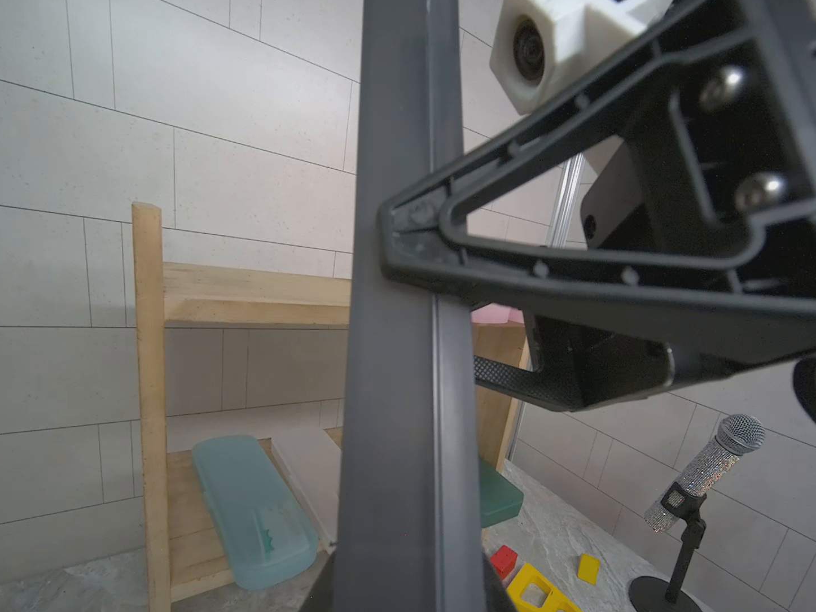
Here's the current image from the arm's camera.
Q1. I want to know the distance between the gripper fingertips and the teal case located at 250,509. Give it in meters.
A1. The straight-line distance between the gripper tips and the teal case located at 250,509 is 0.315 meters.

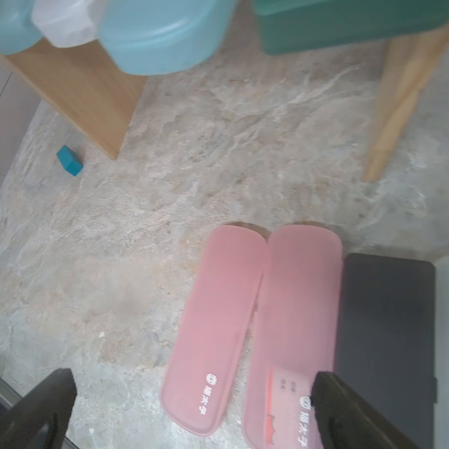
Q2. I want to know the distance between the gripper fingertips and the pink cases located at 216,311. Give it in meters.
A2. The straight-line distance between the gripper tips and the pink cases located at 216,311 is 0.205 meters.

